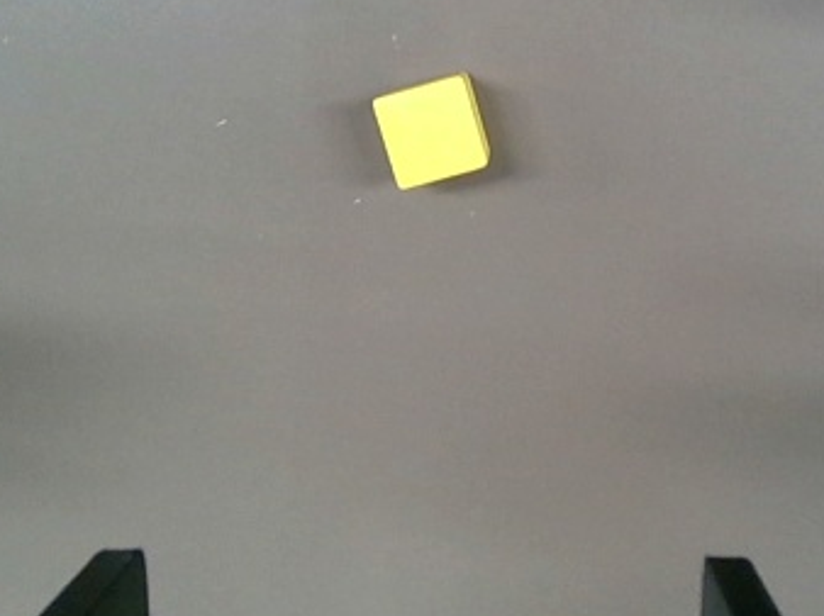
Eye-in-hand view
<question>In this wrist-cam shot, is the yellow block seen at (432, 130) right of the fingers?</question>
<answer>no</answer>
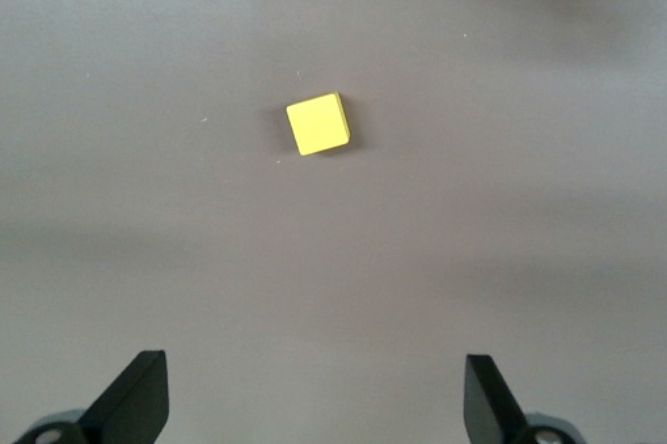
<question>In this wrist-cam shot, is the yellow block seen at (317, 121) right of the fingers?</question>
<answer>no</answer>
